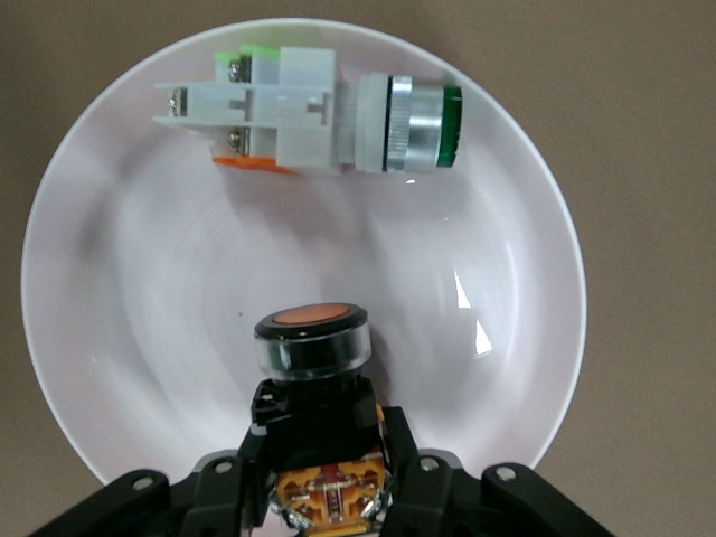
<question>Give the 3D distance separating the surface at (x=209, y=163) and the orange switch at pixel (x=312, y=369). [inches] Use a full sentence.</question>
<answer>The orange switch at pixel (x=312, y=369) lies at a distance from the surface at (x=209, y=163) of about 3.1 in.</answer>
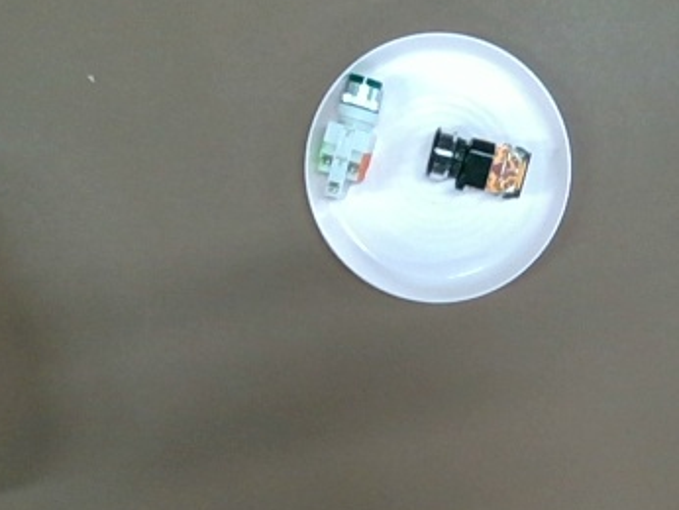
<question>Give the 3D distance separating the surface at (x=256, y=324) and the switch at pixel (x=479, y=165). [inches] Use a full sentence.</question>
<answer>The switch at pixel (x=479, y=165) lies at a distance from the surface at (x=256, y=324) of about 8.1 in.</answer>
